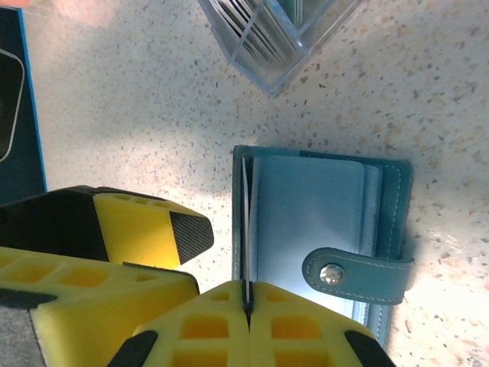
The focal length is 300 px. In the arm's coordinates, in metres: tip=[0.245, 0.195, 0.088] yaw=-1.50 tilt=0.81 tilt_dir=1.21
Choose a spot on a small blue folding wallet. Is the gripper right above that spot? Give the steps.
Small blue folding wallet: at (323, 225)
Going straight down, the gripper lands at: (327, 255)
Gap right in the image ≈ -0.013 m
Gap up in the image ≈ 0.007 m
Image right, in the arm's axes = (cos(yaw), sin(yaw)) = (cos(-1.50), sin(-1.50)) = (0.071, -0.997)
Image up, in the arm's axes = (-sin(yaw), cos(yaw)) = (0.997, 0.071)
Move = gap right · image right + gap up · image up = -0.013 · (0.071, -0.997) + 0.007 · (0.997, 0.071) = (0.006, 0.013) m
Goal = tip + move = (0.245, 0.195) + (0.006, 0.013) = (0.251, 0.208) m
Distance to move = √(0.006² + 0.013²) = 0.014 m
Lined up (within 0.02 m)? 0.014 < 0.02, so yes
